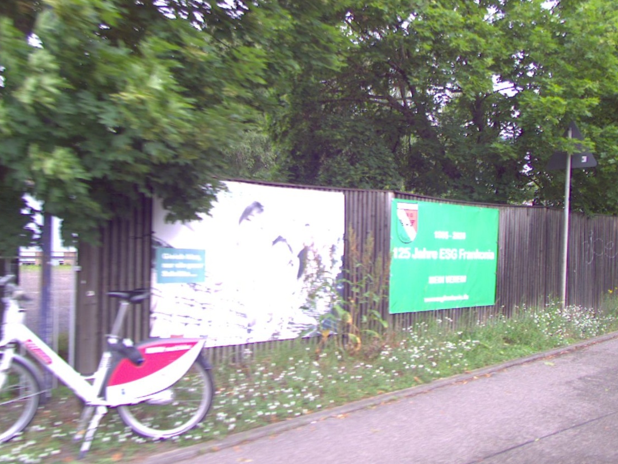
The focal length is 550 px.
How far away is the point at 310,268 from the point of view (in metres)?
6.44

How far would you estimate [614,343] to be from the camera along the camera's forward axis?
7.95 meters

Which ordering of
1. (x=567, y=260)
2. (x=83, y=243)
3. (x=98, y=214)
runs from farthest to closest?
(x=567, y=260) > (x=83, y=243) > (x=98, y=214)

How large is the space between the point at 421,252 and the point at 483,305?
5.66 ft

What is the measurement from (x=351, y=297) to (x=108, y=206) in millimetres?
3299

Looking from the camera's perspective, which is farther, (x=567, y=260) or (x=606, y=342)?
(x=567, y=260)

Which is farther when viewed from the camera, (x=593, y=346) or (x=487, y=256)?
(x=487, y=256)

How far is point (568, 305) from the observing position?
28.8 feet

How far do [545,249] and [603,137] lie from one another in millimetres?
2032

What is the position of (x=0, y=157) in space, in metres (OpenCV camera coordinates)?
(-1.92, -0.45, 3.36)

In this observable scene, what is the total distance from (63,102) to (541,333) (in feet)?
21.7

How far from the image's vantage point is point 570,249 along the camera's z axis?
10.4 meters

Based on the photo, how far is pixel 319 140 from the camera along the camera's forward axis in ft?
38.5

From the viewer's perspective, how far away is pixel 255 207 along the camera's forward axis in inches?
237

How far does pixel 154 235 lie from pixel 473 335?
429 centimetres

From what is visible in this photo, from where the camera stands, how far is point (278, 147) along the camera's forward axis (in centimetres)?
1087

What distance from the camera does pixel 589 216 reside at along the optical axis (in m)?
10.8

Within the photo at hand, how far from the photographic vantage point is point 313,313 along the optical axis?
642 centimetres

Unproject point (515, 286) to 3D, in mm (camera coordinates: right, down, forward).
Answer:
(3426, 876, 9285)

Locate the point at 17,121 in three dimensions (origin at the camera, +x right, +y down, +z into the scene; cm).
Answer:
(-176, -64, 327)

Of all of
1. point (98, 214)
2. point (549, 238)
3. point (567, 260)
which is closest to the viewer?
point (98, 214)

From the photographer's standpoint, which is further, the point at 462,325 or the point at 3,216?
the point at 462,325

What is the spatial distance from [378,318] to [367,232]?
1371 millimetres
